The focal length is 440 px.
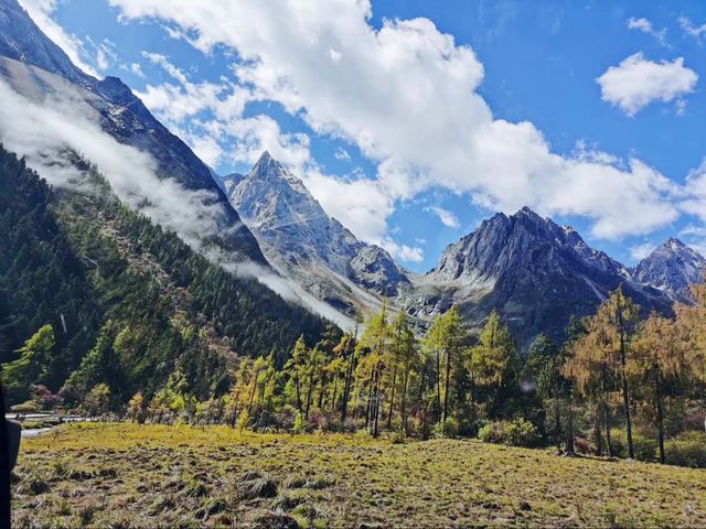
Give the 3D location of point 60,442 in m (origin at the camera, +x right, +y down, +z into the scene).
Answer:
(-23.18, 14.10, 34.56)

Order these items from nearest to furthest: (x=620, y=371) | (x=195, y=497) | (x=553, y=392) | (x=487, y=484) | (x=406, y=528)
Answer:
(x=406, y=528)
(x=195, y=497)
(x=487, y=484)
(x=620, y=371)
(x=553, y=392)

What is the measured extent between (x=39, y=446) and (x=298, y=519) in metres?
26.7

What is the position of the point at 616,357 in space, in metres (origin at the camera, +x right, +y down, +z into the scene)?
(23.53, 8.34, 39.06)

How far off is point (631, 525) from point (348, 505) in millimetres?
8400

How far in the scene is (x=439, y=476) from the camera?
785 inches

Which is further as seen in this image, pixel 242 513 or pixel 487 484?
pixel 487 484

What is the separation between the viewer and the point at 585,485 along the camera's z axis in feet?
62.1

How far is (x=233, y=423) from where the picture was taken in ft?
228

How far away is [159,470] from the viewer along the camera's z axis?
19.1 m

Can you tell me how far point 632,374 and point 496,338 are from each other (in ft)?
83.2

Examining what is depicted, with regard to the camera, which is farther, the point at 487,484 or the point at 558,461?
the point at 558,461

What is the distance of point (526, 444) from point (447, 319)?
14.5m

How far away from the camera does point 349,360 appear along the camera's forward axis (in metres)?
63.6

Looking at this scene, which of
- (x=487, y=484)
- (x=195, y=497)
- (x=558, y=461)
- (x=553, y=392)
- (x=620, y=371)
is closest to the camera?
(x=195, y=497)

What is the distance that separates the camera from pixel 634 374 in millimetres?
37812

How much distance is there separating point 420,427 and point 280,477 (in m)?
37.1

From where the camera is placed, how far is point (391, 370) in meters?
52.0

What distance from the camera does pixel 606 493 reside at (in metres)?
17.4

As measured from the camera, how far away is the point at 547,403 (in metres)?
50.8

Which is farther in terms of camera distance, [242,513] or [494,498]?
[494,498]

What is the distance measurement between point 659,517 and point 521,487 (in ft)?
16.8

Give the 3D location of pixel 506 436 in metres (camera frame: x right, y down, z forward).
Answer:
(15.00, 16.83, 42.56)
